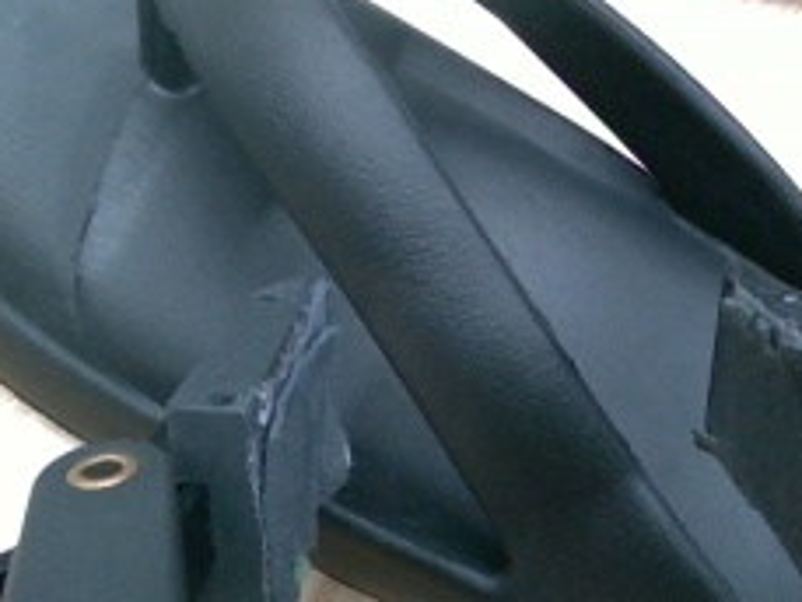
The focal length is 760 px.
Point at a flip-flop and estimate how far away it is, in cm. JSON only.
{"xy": [152, 148], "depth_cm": 15.5}
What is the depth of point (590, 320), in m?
0.157
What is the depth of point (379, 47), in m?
0.169
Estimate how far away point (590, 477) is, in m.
0.115
